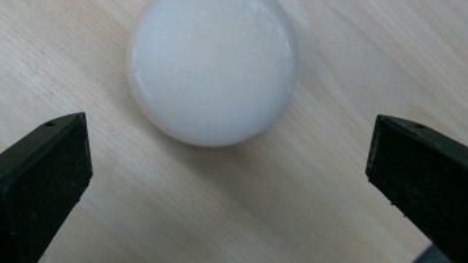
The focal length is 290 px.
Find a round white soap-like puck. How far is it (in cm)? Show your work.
Position in the image: (212, 58)
Edges: (128, 59), (296, 59)
Span in the image = 296 - 128 = 168 px
Actual span ≈ 6.6 cm
Depth = focal length · actual span / span in the image = 290 · 6.6 / 168 = 11.4 cm
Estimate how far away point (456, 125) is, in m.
0.144
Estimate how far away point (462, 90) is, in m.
0.143
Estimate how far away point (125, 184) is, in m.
0.144
